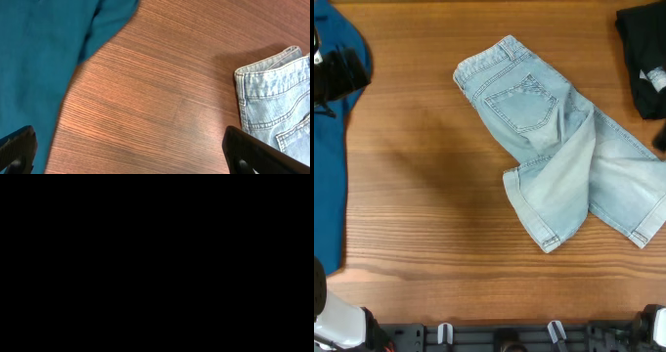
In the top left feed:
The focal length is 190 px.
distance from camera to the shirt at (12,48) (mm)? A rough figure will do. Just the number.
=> 217
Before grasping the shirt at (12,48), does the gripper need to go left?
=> yes
